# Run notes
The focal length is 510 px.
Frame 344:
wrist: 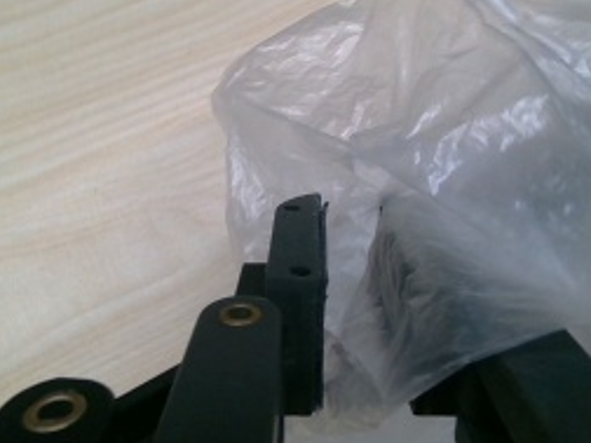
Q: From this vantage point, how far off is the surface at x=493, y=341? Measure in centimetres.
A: 7.1
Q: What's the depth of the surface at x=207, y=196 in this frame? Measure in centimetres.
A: 20.1
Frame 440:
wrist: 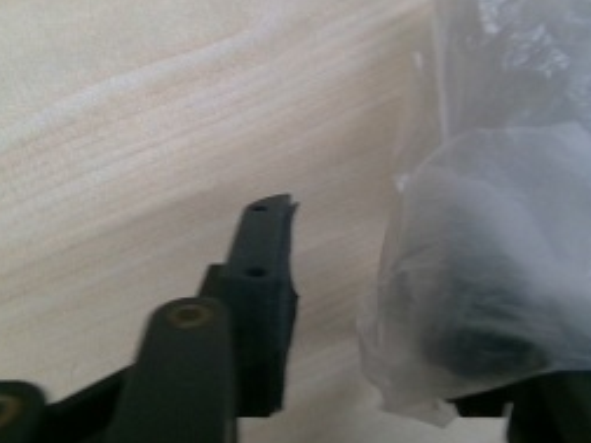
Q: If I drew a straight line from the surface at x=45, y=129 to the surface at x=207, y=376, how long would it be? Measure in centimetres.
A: 9.4
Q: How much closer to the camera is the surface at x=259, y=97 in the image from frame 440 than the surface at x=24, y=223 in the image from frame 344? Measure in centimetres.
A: 6.3
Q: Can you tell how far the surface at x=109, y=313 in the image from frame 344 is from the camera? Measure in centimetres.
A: 18.5
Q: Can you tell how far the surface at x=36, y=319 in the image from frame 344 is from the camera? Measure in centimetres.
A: 18.4
